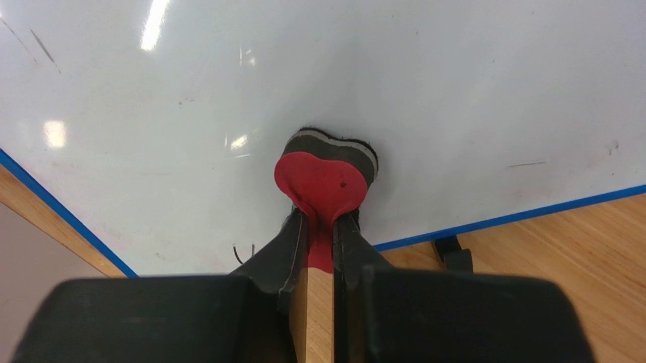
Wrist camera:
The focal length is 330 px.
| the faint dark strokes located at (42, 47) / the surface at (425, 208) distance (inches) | 7.2 |
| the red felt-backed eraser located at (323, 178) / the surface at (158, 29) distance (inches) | 3.3 |
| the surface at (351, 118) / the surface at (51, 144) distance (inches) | 5.5 |
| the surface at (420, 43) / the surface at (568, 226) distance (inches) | 5.9 |
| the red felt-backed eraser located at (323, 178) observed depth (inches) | 4.8 |
